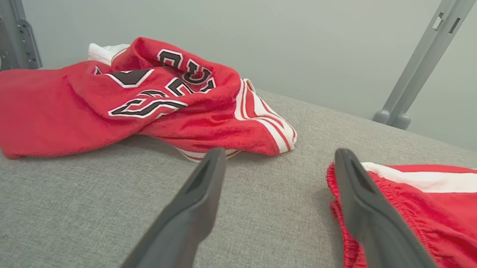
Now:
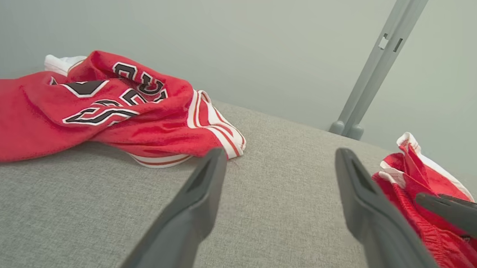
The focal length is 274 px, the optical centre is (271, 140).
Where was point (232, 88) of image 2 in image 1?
[271, 75]
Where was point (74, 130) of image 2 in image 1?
[120, 123]
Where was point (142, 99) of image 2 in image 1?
[188, 89]
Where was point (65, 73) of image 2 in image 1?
[108, 62]
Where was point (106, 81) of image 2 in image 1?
[151, 70]
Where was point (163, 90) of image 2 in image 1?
[210, 79]
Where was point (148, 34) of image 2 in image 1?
[187, 21]
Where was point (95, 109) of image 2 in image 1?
[141, 100]
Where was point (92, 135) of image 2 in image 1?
[139, 129]
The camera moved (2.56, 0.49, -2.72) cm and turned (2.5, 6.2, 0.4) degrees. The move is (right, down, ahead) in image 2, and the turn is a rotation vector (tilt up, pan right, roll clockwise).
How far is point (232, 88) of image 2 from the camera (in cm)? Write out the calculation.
Same point in image 1: (271, 75)
Lens distortion: small
With the camera's turn undone = (271, 75) rotated by (-2.5, -6.2, -0.4) degrees = (241, 87)
Shift in x = 241 - 232 = 9 px, too small to triangulate
Depth: about 68.6 cm
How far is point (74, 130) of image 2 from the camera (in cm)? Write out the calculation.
Same point in image 1: (120, 123)
Lens distortion: small
With the camera's turn undone = (120, 123) rotated by (-2.5, -6.2, -0.4) degrees = (79, 135)
Shift in x = 79 - 74 = 5 px, too small to triangulate
Depth: about 23.8 cm
